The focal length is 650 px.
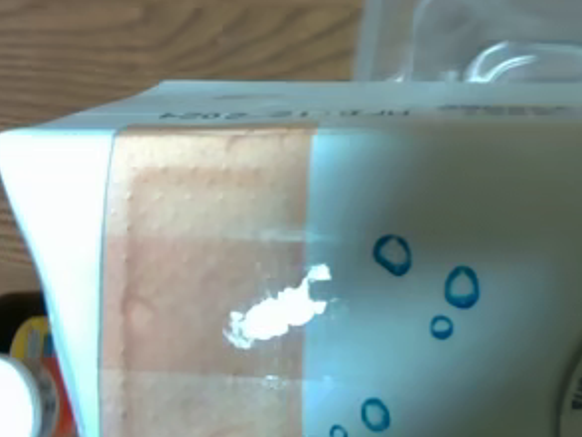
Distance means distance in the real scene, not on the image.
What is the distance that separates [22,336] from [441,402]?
311 millimetres

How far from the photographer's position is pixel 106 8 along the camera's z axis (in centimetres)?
39.5

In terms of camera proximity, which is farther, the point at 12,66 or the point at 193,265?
the point at 12,66

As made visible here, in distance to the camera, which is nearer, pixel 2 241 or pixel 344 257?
pixel 344 257

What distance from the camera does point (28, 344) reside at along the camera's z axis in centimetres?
33.1

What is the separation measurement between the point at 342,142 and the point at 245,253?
0.043 ft

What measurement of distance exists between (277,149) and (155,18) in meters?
0.35

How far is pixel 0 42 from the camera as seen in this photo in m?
0.43

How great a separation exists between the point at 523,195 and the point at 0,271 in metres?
0.42

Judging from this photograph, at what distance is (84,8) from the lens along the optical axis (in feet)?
1.32

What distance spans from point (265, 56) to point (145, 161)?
0.29 metres

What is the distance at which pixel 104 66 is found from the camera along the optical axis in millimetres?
394

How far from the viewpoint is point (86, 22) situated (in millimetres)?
402

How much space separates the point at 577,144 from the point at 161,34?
351 millimetres

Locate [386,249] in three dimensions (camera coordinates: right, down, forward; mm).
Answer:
(8, 3, 54)

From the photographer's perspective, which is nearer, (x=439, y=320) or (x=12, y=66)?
(x=439, y=320)

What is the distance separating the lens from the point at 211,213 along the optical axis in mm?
59

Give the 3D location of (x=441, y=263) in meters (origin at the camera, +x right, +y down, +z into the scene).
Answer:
(0.013, 0.004, 0.053)

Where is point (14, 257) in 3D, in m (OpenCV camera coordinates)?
(-0.162, 0.024, 0.421)

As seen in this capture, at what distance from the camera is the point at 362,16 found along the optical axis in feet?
1.04

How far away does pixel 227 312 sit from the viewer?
2.35 inches
